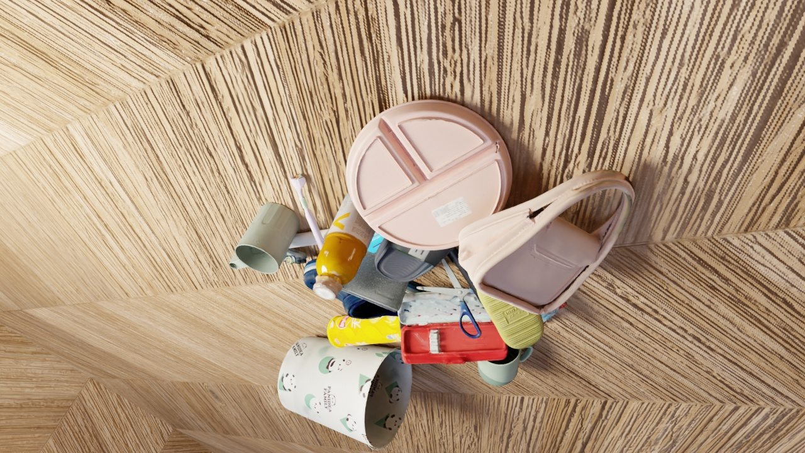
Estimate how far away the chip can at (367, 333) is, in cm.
123.3
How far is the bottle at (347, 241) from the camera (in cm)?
89.6
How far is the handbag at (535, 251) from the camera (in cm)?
78.3
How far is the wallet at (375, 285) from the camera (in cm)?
104.1
